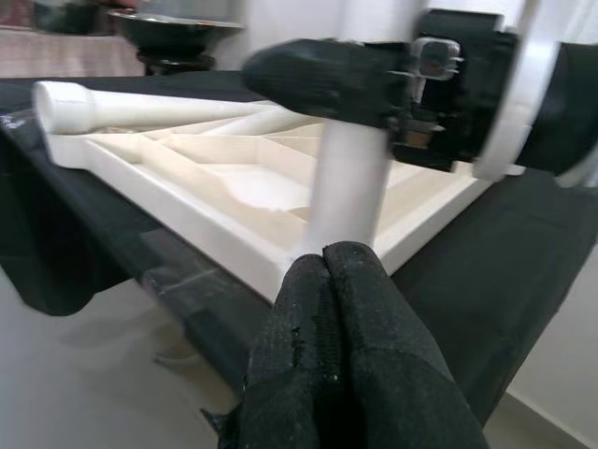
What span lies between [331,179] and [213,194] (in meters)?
0.160

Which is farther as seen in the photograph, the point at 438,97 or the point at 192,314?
the point at 192,314

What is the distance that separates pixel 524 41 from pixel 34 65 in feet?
4.190

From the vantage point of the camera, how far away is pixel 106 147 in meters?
0.368

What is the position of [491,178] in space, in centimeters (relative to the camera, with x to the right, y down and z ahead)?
(7.6, -1.9, 15.0)

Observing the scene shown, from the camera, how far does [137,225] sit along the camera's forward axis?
0.332 m

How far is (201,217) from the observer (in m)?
0.290

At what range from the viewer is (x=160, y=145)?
0.364m

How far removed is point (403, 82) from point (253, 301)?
18.4 cm

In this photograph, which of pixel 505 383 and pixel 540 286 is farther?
pixel 540 286

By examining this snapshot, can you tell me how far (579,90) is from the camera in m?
0.129

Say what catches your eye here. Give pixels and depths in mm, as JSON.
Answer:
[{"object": "upright leg", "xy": [347, 187], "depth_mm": 181}]

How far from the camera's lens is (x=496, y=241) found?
0.394 metres

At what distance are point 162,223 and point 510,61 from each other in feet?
0.965

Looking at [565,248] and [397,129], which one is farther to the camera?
[565,248]

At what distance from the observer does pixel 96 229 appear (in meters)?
0.325

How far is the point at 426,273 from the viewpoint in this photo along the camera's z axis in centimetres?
32.6

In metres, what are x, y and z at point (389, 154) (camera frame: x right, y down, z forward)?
(0.040, -0.032, 0.173)
